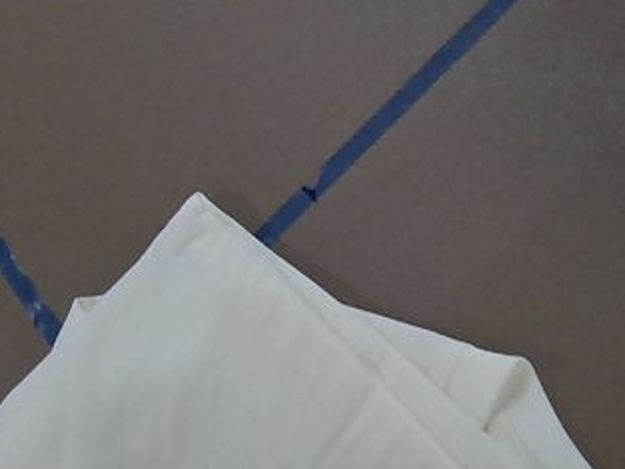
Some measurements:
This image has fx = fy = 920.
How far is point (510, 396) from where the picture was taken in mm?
I'd estimate 321 mm.
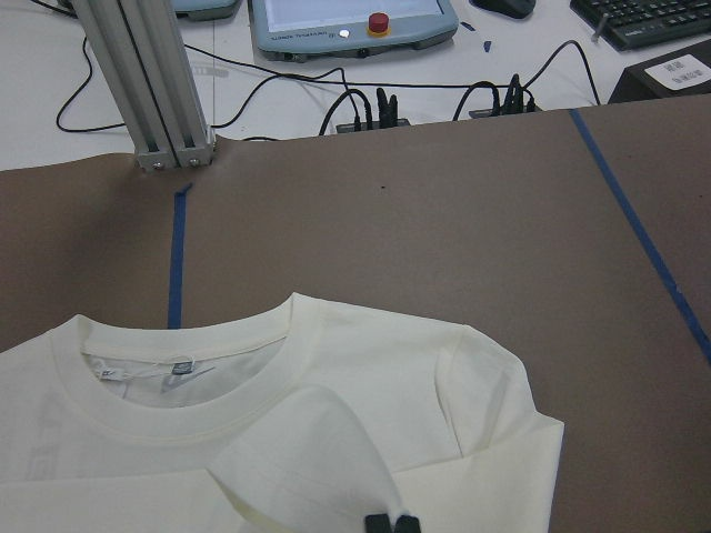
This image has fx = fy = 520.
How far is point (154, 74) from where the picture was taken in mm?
I'd estimate 406 mm.
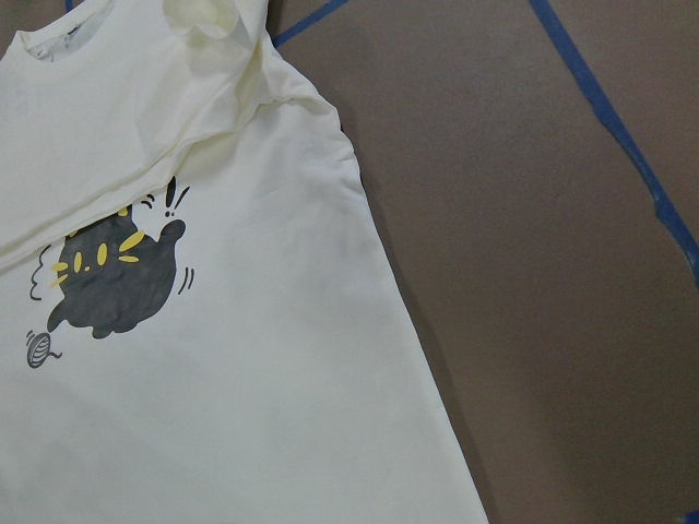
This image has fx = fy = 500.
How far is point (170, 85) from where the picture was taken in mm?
I'd estimate 451 mm.
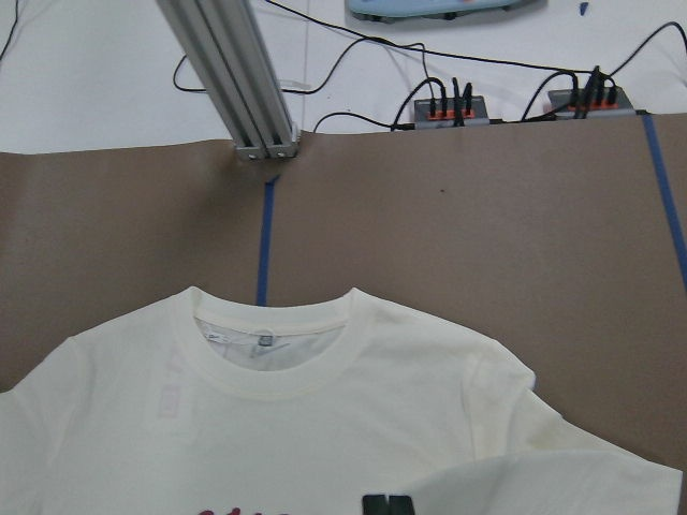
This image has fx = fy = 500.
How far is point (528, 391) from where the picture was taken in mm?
I'd estimate 429 mm.
